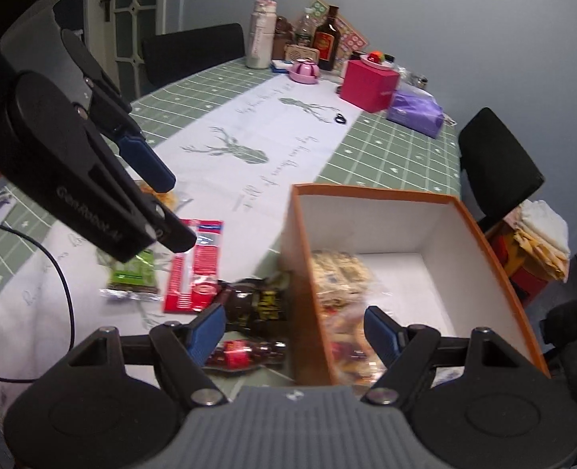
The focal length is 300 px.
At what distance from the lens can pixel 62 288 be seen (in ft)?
0.944

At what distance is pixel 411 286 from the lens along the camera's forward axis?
1.218ft

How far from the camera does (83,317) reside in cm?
27.2

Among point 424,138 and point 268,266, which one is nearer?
point 268,266

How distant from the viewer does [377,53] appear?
0.684 m

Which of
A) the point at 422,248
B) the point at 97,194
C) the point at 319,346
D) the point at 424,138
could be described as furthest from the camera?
the point at 424,138

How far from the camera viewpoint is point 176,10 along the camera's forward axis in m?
1.035

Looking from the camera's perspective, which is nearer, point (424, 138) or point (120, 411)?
point (120, 411)

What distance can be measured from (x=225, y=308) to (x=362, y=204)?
0.602 feet

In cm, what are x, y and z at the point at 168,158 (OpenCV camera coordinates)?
(-21.0, -13.3, 48.1)

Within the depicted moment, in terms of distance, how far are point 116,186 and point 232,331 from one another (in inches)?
9.27

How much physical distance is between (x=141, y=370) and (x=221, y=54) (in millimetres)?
998

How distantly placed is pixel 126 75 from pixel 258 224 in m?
1.859

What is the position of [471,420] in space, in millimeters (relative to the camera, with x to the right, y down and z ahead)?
(36, 36, 41)

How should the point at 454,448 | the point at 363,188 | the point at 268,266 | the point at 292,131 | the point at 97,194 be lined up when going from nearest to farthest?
the point at 454,448
the point at 97,194
the point at 363,188
the point at 268,266
the point at 292,131

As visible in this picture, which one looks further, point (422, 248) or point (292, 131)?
point (292, 131)

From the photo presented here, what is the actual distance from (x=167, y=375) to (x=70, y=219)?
0.060 m

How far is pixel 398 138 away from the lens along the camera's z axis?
0.661 m

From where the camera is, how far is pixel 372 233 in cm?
36.6

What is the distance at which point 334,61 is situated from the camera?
0.953 metres

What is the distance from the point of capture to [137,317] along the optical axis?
0.289 metres

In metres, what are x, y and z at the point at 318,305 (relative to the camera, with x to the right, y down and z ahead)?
(0.021, 0.050, 0.205)

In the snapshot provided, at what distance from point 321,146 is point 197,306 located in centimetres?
40.2
